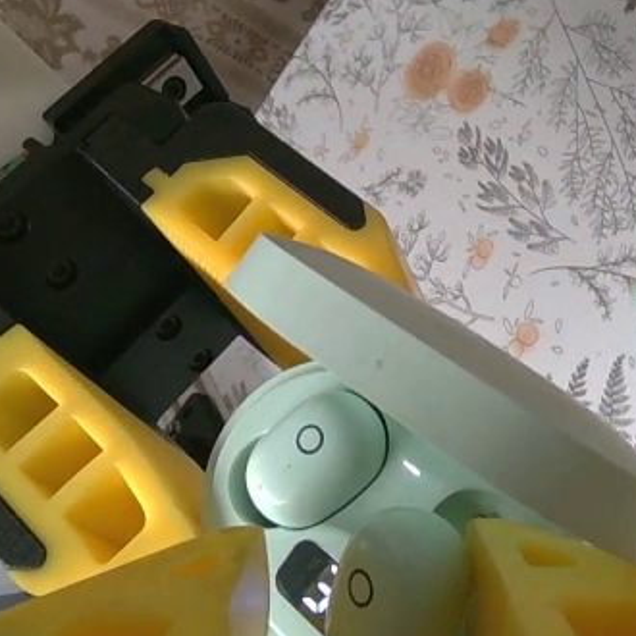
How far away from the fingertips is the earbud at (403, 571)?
0.5 in
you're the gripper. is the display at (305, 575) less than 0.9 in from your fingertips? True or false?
True
